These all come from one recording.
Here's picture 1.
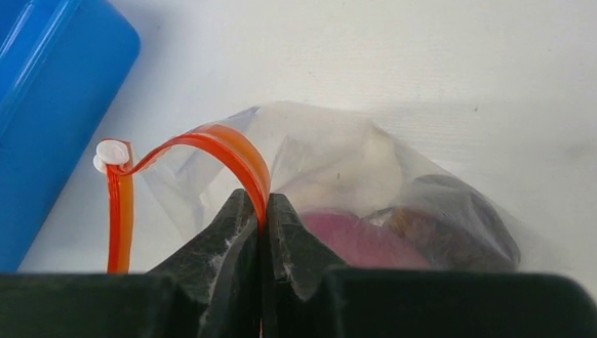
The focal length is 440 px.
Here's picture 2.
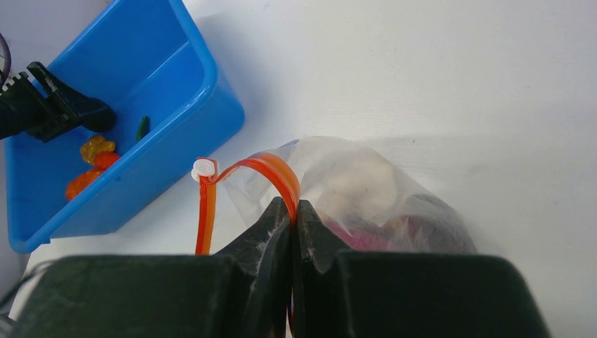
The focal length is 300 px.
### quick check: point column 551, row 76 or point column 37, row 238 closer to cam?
Point column 551, row 76

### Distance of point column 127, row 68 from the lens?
About 57.0 cm

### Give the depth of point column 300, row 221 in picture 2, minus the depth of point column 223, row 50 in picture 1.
-33.9 cm

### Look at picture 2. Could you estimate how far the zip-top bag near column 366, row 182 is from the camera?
About 36.3 cm

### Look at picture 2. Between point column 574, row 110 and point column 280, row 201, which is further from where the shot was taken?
Point column 574, row 110

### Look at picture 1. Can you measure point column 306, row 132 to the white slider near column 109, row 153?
About 21.8 cm

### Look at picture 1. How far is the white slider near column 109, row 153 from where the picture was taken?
About 19.5 cm

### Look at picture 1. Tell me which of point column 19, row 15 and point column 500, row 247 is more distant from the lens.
Point column 19, row 15

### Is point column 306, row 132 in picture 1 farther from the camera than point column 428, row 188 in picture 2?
Yes

